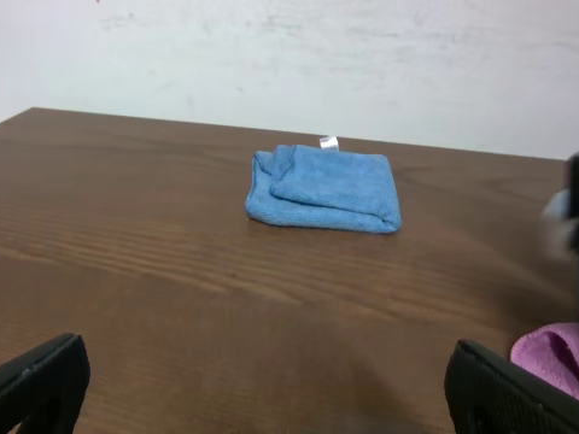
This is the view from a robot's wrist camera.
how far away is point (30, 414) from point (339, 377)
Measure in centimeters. 22.4 cm or so.
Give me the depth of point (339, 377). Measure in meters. About 0.267 m.
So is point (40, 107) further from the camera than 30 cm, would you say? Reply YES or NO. YES
